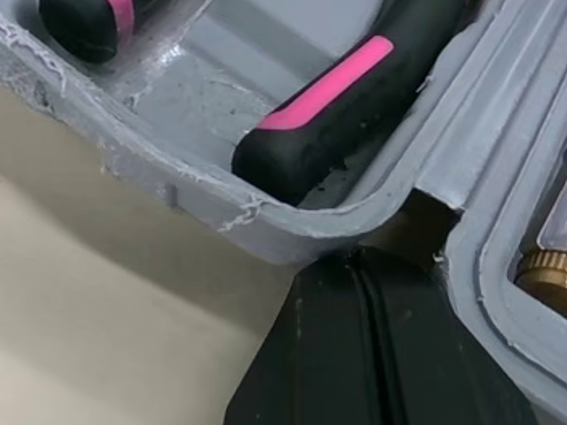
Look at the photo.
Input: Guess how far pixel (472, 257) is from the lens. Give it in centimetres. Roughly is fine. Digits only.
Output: 8
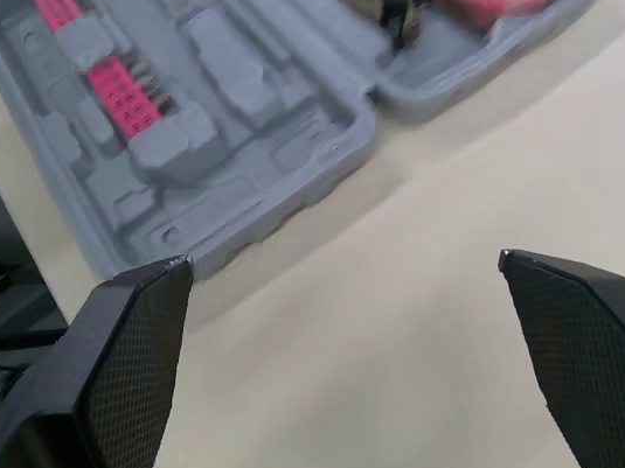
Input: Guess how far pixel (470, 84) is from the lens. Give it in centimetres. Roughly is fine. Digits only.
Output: 18
